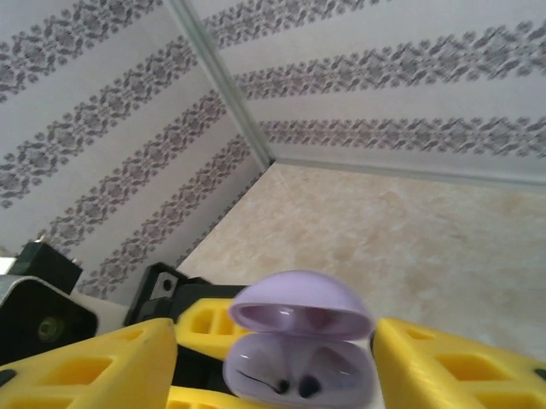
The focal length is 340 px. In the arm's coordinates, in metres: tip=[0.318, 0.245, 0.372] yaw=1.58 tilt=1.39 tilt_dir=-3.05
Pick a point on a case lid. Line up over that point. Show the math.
Case lid: pixel (304, 302)
Spot straight below the gripper: (301, 366)
Gap right in the image ≈ 0.008 m
Gap up in the image ≈ 0.010 m
Image right, in the arm's axes = (cos(yaw), sin(yaw)) = (cos(1.58), sin(1.58)) = (-0.009, 1.000)
Image up, in the arm's axes = (-sin(yaw), cos(yaw)) = (-1.000, -0.009)
Move = gap right × image right + gap up × image up = 0.008 × (-0.009, 1.000) + 0.010 × (-1.000, -0.009) = (-0.010, 0.008) m
Goal = tip + move = (0.318, 0.245) + (-0.010, 0.008) = (0.308, 0.253) m
Length of the move = √((-0.010)² + 0.008²) = 0.013 m
Lined up to begin with (within 0.02 m)? 0.013 < 0.02, so yes
